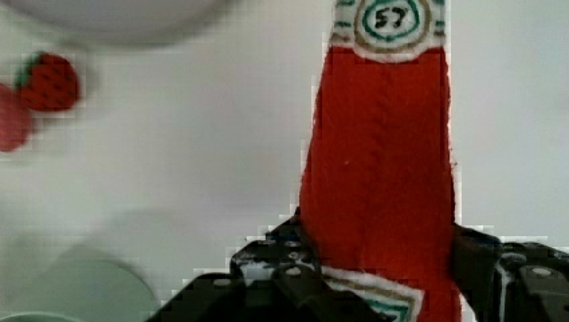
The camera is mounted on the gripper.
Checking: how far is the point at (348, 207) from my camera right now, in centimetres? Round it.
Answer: 13 centimetres
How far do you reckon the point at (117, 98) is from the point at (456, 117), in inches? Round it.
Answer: 10 inches
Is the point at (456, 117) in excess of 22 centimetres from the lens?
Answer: yes
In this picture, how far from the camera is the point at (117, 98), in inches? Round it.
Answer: 13 inches
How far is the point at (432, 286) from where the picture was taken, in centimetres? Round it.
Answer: 13 centimetres
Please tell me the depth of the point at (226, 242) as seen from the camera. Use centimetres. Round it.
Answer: 32 centimetres
